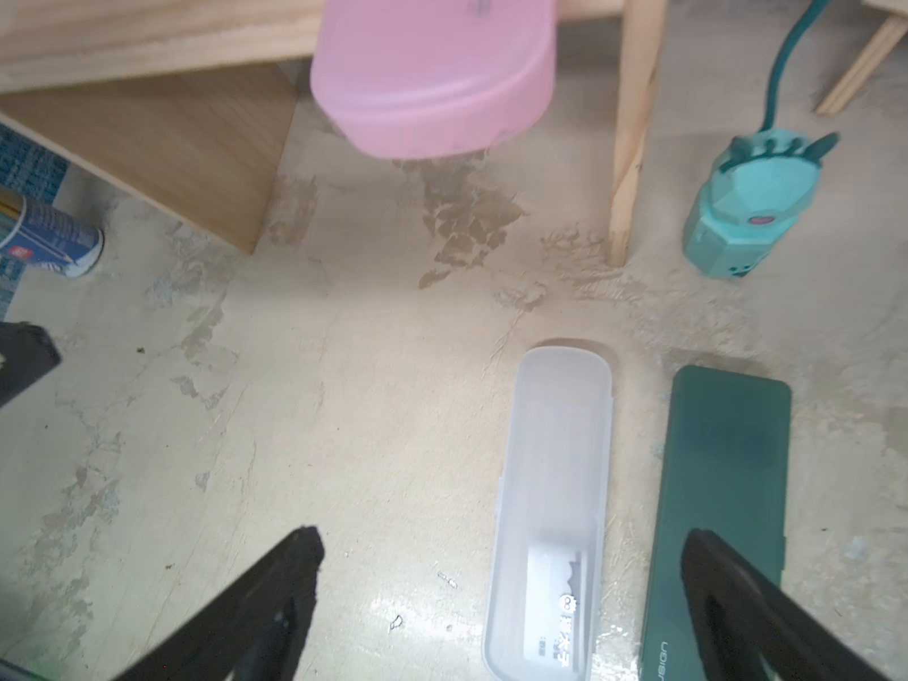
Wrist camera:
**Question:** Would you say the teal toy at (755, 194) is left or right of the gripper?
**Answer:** Looks like right.

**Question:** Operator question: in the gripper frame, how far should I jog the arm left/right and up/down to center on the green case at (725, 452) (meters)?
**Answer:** It's 0.148 m right and 0.090 m down.

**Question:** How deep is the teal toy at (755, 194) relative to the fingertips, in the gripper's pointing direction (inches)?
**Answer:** I'd say 6.8 in.

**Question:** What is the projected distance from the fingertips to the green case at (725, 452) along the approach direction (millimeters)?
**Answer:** Close to 135 mm.

